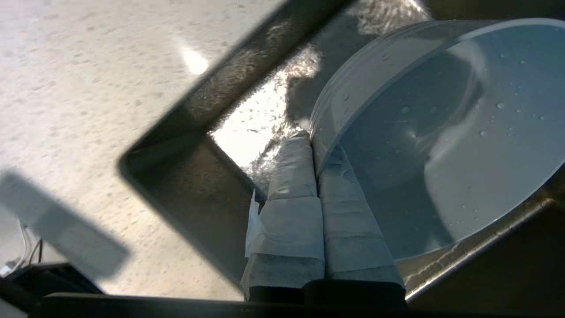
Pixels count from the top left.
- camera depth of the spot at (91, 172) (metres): 0.240
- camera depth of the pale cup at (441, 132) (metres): 0.191
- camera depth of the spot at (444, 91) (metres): 0.172
